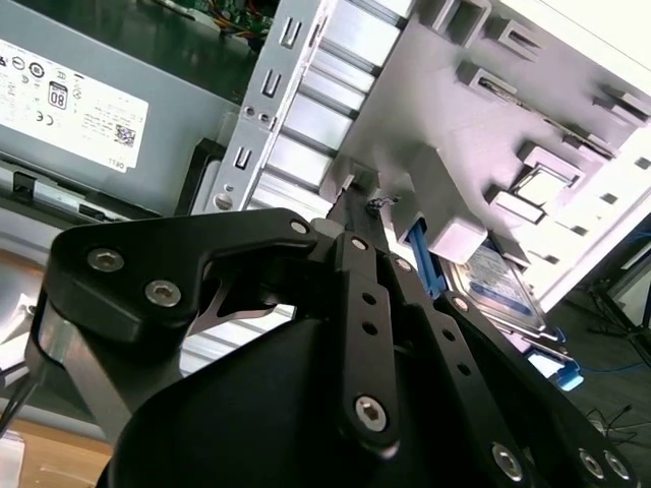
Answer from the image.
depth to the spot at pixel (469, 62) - 32 cm.
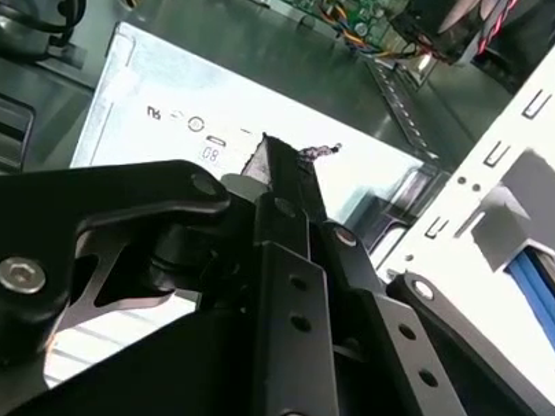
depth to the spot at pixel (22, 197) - 8 cm.
